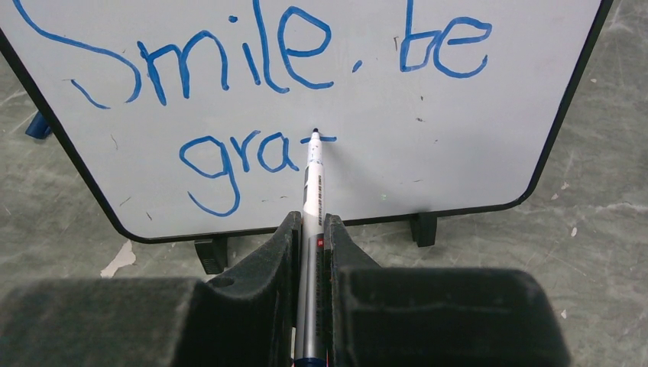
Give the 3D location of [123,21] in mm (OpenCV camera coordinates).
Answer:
(-97, -76, 154)

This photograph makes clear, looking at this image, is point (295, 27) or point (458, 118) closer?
point (295, 27)

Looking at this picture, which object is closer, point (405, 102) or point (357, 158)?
point (405, 102)

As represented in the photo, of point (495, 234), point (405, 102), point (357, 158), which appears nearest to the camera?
point (405, 102)

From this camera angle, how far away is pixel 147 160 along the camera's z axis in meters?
0.200

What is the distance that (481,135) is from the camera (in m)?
0.206

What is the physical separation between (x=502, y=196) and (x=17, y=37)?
295 millimetres

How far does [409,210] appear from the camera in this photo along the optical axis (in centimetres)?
24.0

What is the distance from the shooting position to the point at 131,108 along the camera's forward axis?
180mm

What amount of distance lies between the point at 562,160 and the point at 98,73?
1.144ft

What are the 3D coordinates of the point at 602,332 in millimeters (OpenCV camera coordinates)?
(208, 114, 250)

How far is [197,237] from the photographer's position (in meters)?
0.241

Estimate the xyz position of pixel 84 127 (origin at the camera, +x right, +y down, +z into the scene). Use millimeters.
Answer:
(-138, -31, 185)

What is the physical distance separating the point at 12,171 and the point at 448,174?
35.1 centimetres

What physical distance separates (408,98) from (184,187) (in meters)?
0.150

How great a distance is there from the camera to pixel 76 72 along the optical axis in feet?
0.547

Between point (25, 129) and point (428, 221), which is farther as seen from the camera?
point (25, 129)

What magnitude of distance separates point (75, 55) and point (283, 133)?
109 mm

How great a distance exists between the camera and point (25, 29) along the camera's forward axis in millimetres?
153

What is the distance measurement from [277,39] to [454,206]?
16.5cm

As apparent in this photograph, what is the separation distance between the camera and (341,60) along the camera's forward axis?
6.78 inches

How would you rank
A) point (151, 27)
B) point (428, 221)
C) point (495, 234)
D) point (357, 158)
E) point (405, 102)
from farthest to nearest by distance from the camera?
point (495, 234)
point (428, 221)
point (357, 158)
point (405, 102)
point (151, 27)

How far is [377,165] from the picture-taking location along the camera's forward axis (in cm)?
21.4
